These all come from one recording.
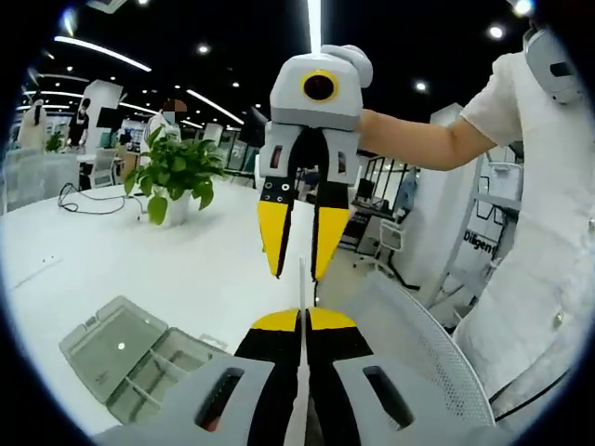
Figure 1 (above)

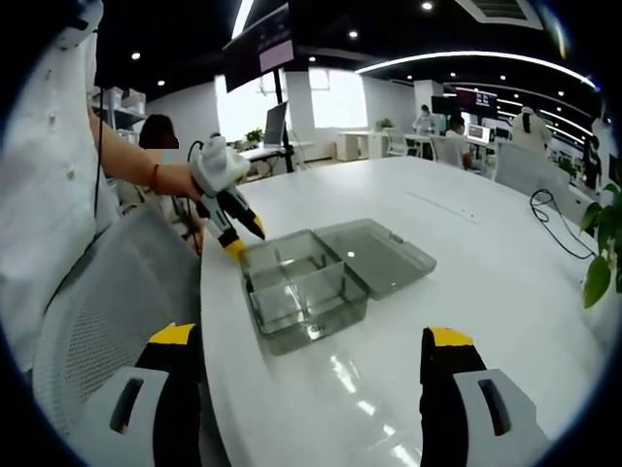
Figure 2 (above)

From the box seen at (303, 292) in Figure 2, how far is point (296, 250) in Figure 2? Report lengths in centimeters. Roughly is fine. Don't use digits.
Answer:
ten centimetres
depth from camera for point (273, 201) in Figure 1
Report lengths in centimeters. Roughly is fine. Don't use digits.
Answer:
thirteen centimetres
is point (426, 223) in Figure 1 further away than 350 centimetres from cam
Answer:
no
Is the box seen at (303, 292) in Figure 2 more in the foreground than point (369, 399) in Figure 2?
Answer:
no
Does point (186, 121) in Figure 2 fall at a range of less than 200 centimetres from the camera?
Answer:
no
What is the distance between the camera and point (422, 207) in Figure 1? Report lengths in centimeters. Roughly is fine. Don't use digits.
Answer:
two hundred thirty centimetres
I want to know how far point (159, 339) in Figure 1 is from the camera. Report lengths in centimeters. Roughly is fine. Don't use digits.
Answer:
sixteen centimetres
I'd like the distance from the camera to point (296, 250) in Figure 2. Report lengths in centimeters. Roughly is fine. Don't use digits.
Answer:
thirty-two centimetres
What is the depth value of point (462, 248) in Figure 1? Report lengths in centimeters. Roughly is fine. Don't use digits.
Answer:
one hundred forty-nine centimetres
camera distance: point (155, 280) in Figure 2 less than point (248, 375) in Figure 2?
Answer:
no
